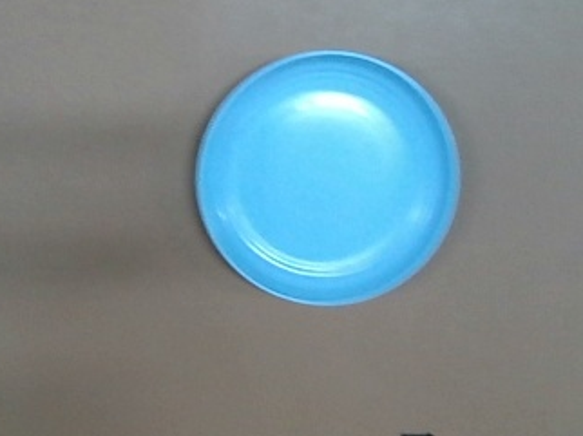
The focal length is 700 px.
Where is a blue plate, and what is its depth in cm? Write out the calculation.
Position in the image: (328, 160)
Edges: (196, 178), (458, 178)
Size in pixels = 458 − 196 = 262 px
Physical size ≈ 19.8 cm
Depth = focal length × physical size ÷ size in pixels = 700 × 19.8 ÷ 262 = 52.9 cm
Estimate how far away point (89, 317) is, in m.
0.583
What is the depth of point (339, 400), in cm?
59.4
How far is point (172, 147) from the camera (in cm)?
55.2
